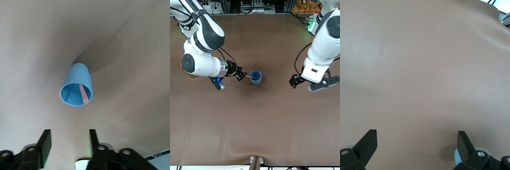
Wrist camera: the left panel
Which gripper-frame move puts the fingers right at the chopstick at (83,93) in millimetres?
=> right: 23 mm, up: 20 mm and forward: 169 mm
